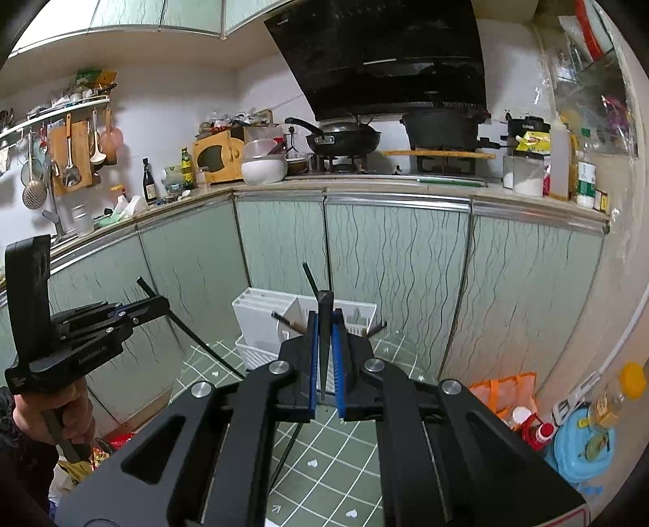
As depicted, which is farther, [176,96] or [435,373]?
[176,96]

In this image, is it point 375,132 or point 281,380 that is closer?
point 281,380

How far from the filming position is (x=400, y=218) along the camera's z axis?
666 millimetres

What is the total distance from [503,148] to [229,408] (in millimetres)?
1213

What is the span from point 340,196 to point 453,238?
1.165ft

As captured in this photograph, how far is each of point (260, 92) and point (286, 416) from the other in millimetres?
1796

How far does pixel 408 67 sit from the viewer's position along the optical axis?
76.7 cm

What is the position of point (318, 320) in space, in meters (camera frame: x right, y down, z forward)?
(-0.002, 0.029, 0.114)

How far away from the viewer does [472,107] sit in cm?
78.5

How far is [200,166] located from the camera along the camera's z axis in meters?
1.26

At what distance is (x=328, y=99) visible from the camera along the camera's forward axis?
1080 millimetres

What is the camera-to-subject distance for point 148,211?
69.1 centimetres

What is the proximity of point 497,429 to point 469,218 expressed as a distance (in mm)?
623

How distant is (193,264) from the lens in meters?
0.89

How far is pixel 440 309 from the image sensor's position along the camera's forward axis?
2.266 feet

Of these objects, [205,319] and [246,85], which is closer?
[205,319]

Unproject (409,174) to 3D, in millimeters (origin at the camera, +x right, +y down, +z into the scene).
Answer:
(300, -290, 781)

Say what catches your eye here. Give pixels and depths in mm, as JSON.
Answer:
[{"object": "green grid-pattern cloth", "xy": [333, 458], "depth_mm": 298}, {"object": "black pot", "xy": [442, 127], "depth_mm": 678}]
